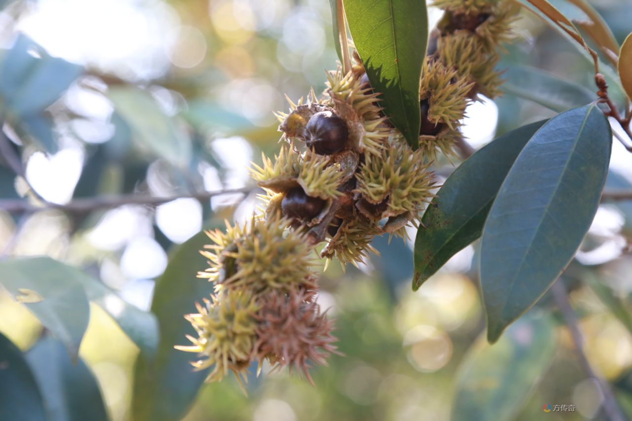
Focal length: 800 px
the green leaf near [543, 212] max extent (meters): 0.075
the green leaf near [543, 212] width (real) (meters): 0.028
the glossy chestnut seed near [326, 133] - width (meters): 0.013
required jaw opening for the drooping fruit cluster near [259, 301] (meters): 0.046
